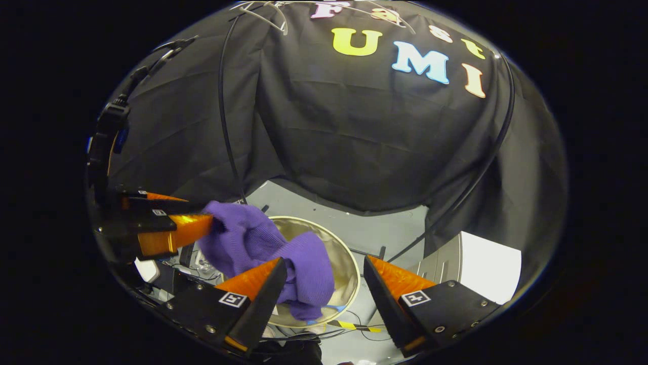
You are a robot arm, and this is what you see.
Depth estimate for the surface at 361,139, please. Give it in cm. 86.0 centimeters
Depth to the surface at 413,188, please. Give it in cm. 103.9 centimeters
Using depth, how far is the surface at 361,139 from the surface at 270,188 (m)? 0.889 meters
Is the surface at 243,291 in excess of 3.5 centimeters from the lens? Yes
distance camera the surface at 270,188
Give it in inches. 52.9 inches
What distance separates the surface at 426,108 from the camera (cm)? 66.1 centimeters
